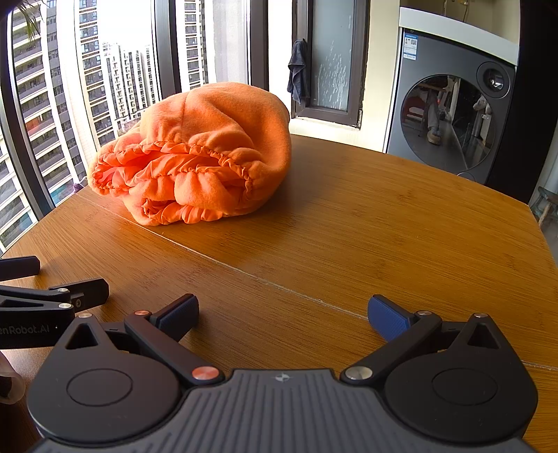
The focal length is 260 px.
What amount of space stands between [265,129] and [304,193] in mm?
74

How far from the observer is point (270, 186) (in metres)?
0.210

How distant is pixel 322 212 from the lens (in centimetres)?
22.0

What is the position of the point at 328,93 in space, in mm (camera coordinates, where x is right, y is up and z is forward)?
(264, 842, 1338)

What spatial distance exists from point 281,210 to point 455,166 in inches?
51.88

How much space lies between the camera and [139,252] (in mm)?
182

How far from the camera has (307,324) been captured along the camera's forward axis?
0.141 metres

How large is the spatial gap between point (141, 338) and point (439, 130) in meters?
1.411

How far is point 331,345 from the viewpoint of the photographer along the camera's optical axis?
0.426 ft

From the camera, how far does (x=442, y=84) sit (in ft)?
2.969

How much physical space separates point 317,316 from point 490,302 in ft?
0.448

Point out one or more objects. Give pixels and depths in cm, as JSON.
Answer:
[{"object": "washing machine", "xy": [450, 118], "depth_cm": 98.5}]

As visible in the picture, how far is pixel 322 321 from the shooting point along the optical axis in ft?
0.466

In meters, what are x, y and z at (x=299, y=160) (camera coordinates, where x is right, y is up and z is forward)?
(0.019, 0.090, 0.295)

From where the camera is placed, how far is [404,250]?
18.6 centimetres

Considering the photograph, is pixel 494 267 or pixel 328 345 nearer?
pixel 328 345

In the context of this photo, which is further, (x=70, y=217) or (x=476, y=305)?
(x=70, y=217)

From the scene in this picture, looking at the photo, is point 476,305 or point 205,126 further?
point 205,126
